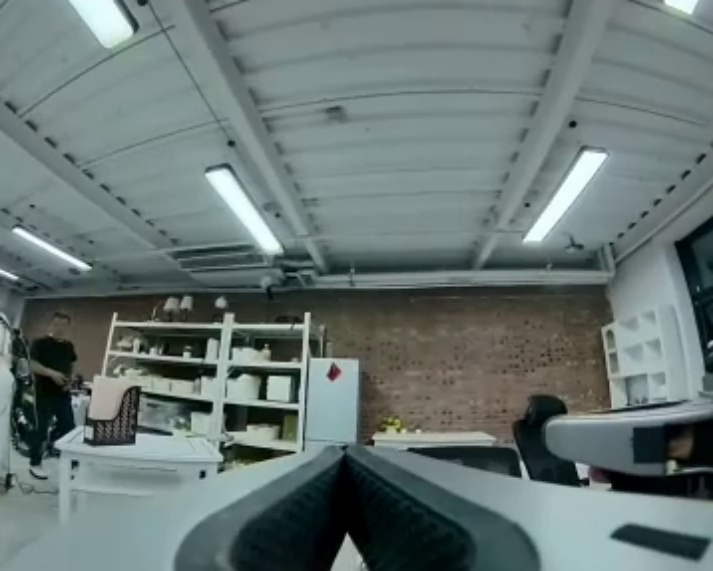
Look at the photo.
Input: How far away does the spot at (170, 180) sit from the point where this was shot? (Unit: meters)
Output: About 2.40 meters from the camera.
Input: Depth difference? the spot at (359, 68) vs. the spot at (315, 16). (Unit: meters)
Output: 0.30 meters more distance.
Input: What depth would a depth sensor at the camera report for the spot at (210, 215)? (Unit: meters)
Output: Roughly 2.97 meters.
